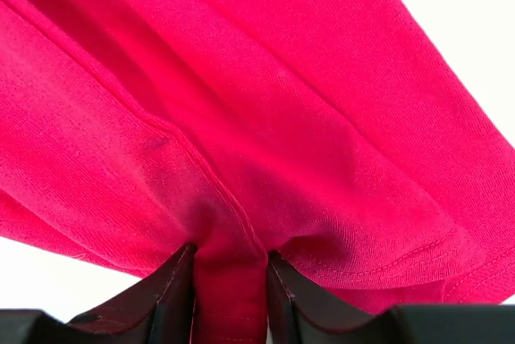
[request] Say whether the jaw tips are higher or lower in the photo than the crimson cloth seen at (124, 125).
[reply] lower
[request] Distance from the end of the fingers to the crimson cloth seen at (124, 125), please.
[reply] ~6.5 cm
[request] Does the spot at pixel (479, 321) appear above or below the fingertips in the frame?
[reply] below
